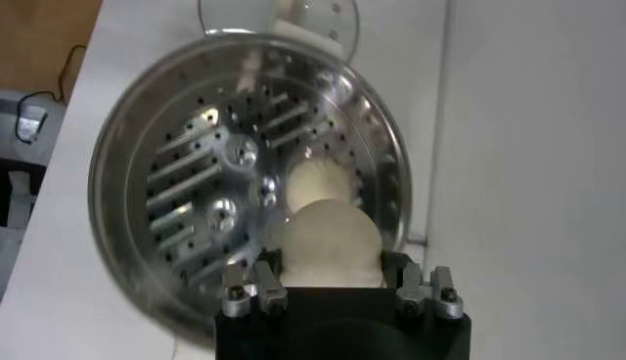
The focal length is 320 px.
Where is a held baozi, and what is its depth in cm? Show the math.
Location: (330, 243)
Opposite edges: (282, 243), (380, 243)
Apparent span = 380 - 282 = 98 px
Actual span ≈ 7.1 cm
Distance from the camera = focal length · actual span / apparent span = 320 · 7.1 / 98 = 23.2 cm
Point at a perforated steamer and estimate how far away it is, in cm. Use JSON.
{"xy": [176, 210], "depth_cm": 34.2}
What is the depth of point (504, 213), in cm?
42.1
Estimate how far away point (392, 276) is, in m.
0.208
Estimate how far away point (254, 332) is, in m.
0.135
